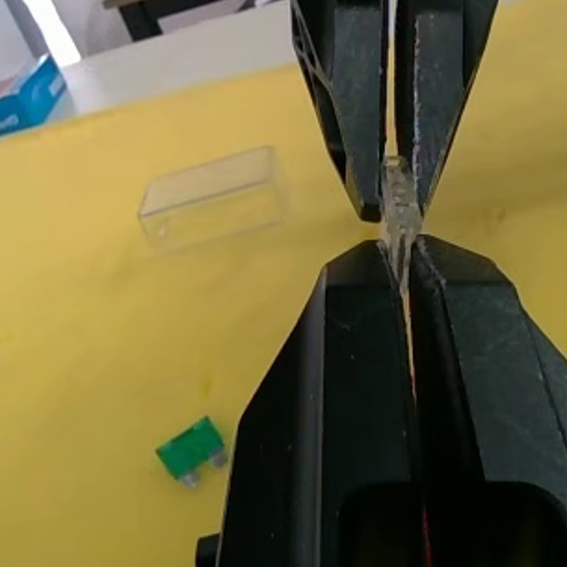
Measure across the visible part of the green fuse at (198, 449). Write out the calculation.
Actual size ~ 1.9 cm
Endpoints: (166, 471), (220, 435)
Apparent size = sqrt((220 - 166)**2 + (471 - 435)**2) = 65 px
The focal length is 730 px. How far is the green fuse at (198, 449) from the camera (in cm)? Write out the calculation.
Distance = focal length * actual size / apparent size = 730 * 1.9 / 65 = 21.3 cm
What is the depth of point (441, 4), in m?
0.11
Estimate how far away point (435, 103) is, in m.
0.11
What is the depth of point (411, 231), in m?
0.10
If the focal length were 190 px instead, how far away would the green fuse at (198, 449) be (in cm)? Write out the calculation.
Distance = focal length * actual size / apparent size = 190 * 1.9 / 65 = 5.6 cm
